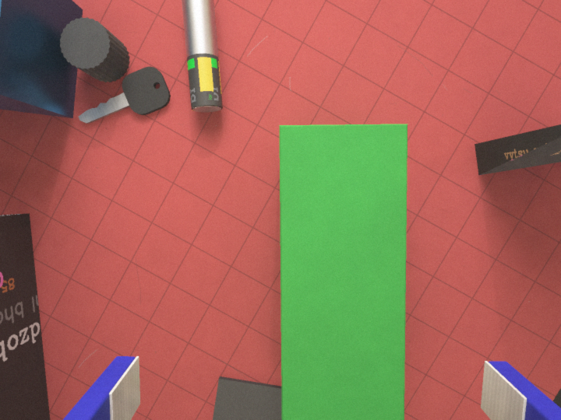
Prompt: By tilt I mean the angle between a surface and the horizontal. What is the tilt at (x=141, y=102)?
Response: 0°

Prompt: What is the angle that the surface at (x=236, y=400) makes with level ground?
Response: 0°

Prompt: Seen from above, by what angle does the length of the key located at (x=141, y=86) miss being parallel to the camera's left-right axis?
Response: 22°

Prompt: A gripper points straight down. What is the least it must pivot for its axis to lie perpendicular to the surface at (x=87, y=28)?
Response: 0°

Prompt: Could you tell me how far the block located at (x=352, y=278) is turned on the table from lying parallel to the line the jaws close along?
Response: 89°

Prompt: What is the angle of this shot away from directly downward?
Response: 4°

